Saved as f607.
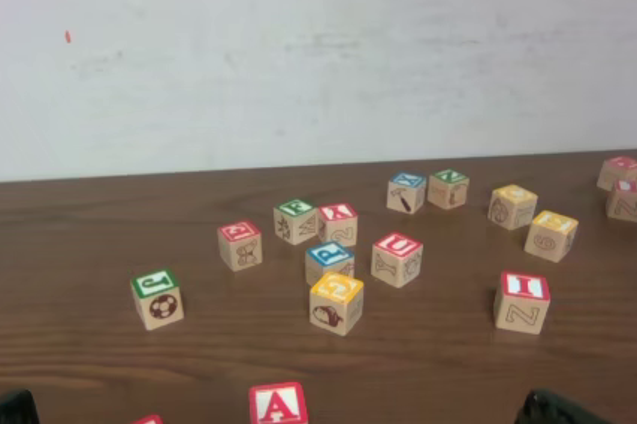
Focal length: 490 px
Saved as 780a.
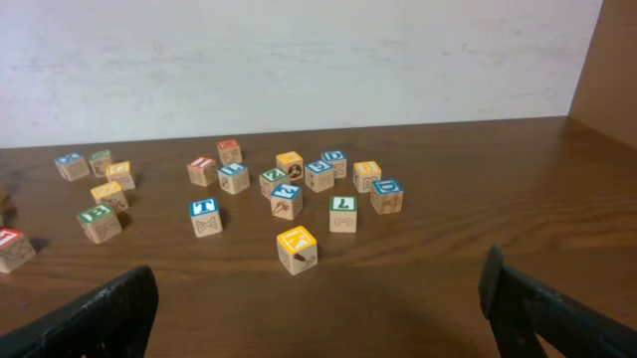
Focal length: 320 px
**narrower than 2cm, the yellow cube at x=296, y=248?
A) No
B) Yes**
A

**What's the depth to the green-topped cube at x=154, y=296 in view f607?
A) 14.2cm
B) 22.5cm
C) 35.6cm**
C

